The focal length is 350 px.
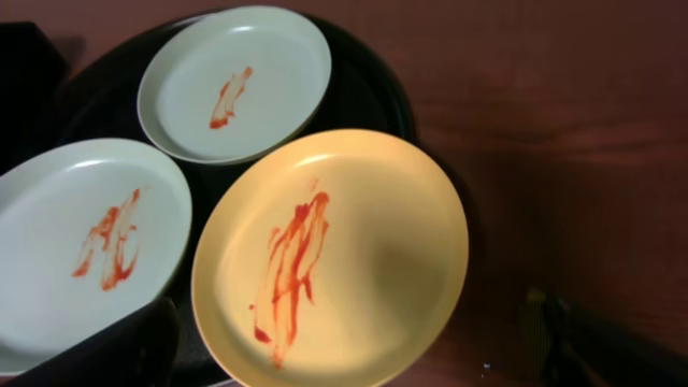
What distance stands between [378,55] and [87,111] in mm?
298

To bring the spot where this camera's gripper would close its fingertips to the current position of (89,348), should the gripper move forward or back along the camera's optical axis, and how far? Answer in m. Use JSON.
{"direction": "back", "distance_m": 0.028}

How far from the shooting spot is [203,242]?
0.250 meters

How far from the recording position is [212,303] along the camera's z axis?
23.2 centimetres

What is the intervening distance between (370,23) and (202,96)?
186 millimetres

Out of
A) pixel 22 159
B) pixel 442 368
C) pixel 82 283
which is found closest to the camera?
pixel 442 368

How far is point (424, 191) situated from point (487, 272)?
0.072 meters

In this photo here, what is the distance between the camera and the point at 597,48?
314 mm

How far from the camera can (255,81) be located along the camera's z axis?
33.2 centimetres

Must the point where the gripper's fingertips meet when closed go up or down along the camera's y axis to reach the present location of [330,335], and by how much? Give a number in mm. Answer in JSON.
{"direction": "down", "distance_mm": 51}

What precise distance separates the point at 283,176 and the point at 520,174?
0.606 feet

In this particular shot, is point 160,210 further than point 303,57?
No

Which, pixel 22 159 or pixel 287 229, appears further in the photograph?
pixel 22 159

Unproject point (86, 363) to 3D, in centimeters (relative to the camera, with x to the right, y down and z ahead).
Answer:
(-4.7, 3.2, 6.3)

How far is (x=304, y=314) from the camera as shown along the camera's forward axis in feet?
0.716

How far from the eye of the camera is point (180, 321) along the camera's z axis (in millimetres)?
244

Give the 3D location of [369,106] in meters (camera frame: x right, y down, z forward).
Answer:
(0.025, -0.075, 0.309)

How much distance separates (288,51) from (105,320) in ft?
0.899

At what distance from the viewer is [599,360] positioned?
68 mm

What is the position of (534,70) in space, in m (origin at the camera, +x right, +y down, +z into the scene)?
(0.175, -0.110, 0.312)

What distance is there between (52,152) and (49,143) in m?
0.054

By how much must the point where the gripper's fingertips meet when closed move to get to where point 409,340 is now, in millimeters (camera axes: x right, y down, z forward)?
(38, 47, 97)

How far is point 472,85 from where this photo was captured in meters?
0.312

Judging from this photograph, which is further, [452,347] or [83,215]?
[83,215]

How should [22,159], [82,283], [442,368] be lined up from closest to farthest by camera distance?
[442,368] → [82,283] → [22,159]

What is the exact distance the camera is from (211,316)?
0.223 meters

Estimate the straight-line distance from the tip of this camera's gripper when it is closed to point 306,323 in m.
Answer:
0.131
